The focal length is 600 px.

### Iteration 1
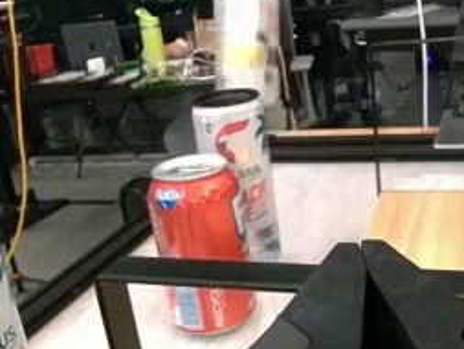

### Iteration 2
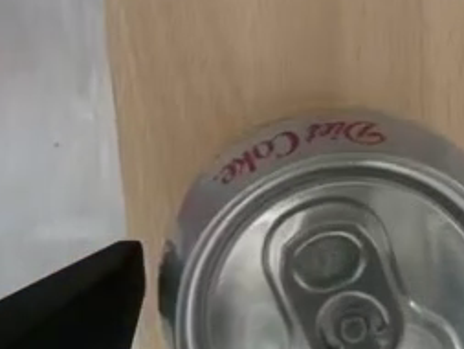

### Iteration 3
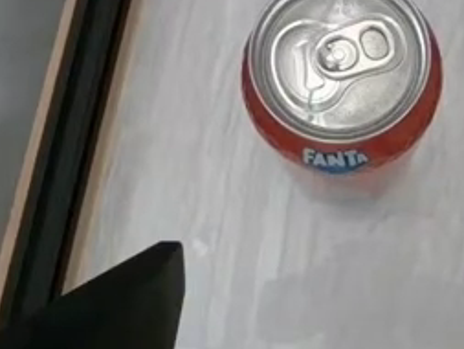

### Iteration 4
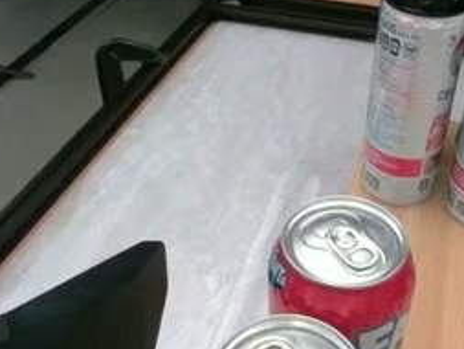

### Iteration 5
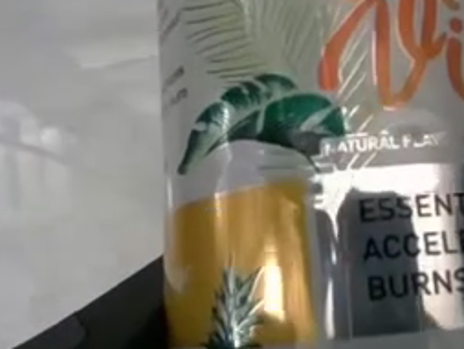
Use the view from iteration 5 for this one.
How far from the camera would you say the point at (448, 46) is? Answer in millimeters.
68
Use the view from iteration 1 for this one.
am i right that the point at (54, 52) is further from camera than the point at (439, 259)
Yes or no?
yes
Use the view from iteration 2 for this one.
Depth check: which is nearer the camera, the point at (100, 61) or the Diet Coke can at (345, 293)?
Diet Coke can at (345, 293)
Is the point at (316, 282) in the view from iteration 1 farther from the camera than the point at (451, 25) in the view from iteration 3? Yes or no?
no
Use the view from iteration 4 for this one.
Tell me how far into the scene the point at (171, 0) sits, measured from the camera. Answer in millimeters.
2958
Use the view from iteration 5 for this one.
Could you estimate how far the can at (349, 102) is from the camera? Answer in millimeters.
68
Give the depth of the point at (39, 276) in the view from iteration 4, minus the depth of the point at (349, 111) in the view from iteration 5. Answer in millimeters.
401
